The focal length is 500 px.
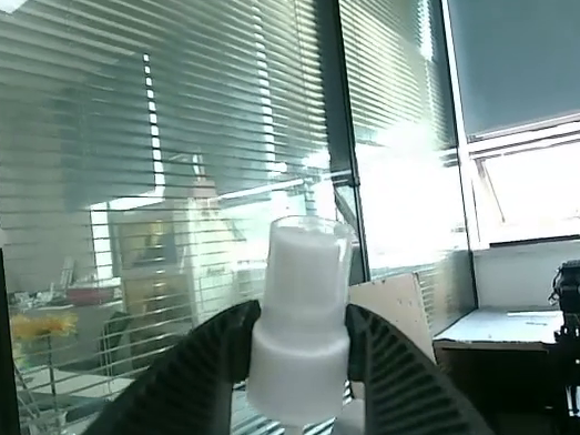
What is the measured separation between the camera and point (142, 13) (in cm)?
98.7

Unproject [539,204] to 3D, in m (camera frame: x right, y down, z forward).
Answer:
(1.113, -0.057, 2.185)

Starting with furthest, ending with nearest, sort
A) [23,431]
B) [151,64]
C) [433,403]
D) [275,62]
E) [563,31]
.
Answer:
[563,31] > [275,62] > [151,64] > [23,431] > [433,403]

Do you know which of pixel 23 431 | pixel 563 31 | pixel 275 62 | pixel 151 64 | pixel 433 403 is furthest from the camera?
pixel 563 31

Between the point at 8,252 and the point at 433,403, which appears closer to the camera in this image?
the point at 433,403

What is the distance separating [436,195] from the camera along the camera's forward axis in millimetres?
2021

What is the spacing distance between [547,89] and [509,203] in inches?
20.30

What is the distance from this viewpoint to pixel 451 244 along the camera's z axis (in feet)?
6.87

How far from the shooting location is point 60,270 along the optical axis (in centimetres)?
80.5

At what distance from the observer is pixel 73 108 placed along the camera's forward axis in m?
0.85

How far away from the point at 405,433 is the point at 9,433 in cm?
78.2

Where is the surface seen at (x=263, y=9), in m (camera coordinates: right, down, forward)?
(-0.066, -0.523, 1.287)

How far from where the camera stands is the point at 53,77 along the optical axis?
0.83m

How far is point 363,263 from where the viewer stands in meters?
1.51

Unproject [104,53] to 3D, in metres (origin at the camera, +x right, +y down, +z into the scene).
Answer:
(-0.324, -0.286, 0.909)

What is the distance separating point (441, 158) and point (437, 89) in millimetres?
300

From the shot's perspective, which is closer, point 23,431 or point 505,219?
point 23,431

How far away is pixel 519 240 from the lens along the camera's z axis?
7.265 feet

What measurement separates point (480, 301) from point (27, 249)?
6.646ft

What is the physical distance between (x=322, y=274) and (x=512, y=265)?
7.649ft

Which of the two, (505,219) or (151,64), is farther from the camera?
(505,219)

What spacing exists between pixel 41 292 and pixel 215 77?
1.916 ft

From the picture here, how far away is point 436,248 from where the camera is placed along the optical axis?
77.18 inches
